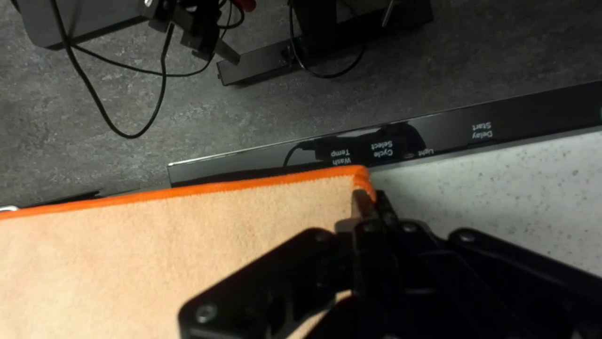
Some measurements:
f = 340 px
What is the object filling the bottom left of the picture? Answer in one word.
Towel
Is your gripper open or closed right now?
It looks closed, pinching the corner of some cloth.
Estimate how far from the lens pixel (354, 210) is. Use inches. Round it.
6 inches
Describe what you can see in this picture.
A black gripper holds the corner of a peach towel with an orange edge, beside a speckled pale surface and a glossy black control panel, with a dark grey floor and black cables beyond.
